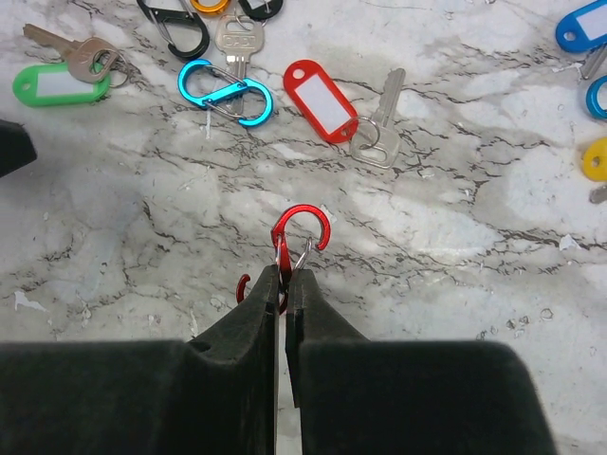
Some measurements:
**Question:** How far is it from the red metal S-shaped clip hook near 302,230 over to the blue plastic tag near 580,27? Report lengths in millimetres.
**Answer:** Around 176 mm, point to point.

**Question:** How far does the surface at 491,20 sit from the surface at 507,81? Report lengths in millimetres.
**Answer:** ~33 mm

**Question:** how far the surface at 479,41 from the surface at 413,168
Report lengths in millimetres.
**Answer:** Estimated: 76 mm.

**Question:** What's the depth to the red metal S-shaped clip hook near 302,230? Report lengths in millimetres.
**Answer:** 188 mm, roughly.

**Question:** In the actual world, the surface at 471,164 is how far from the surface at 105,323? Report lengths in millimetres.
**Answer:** Somewhere around 202 mm.

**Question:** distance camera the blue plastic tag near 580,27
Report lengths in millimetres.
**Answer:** About 188 mm from the camera.

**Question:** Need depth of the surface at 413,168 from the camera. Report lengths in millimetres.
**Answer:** Around 189 mm.

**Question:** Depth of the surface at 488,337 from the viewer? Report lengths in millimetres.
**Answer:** The camera is 184 mm from the surface at 488,337.

